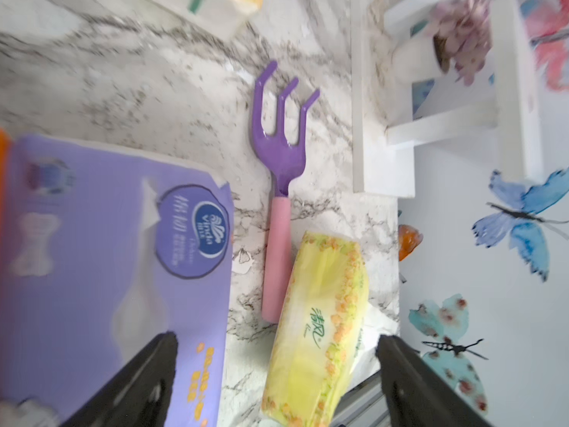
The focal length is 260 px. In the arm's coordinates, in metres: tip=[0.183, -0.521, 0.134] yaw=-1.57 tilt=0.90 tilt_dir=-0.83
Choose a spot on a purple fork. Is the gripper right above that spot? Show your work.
Purple fork: pixel (282, 157)
Spot straight below the gripper: (203, 310)
Gap right in the image ≈ 0.105 m
Gap up in the image ≈ 0.103 m
Image right, in the arm's axes = (cos(yaw), sin(yaw)) = (cos(-1.57), sin(-1.57)) = (0.001, -1.000)
Image up, in the arm's axes = (-sin(yaw), cos(yaw)) = (1.000, 0.001)
Move = gap right × image right + gap up × image up = 0.105 × (0.001, -1.000) + 0.103 × (1.000, 0.001) = (0.103, -0.105) m
Target = tip + move = (0.183, -0.521) + (0.103, -0.105) = (0.286, -0.626) m
Length of the move = √(0.103² + (-0.105)²) = 0.147 m
Lined up (within 0.02 m)? 0.147 ≥ 0.02, so no
